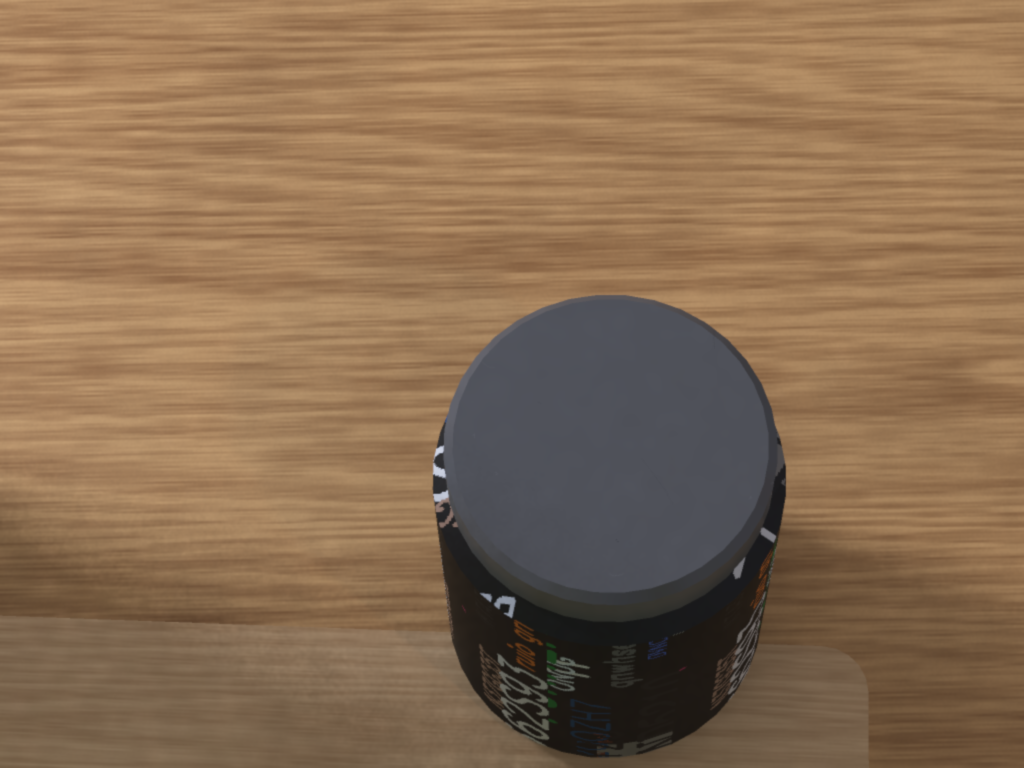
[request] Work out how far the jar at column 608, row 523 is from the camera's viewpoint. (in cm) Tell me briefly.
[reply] The camera is 59.5 cm from the jar at column 608, row 523.
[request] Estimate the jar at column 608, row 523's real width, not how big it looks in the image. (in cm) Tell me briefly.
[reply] roughly 7.3 cm
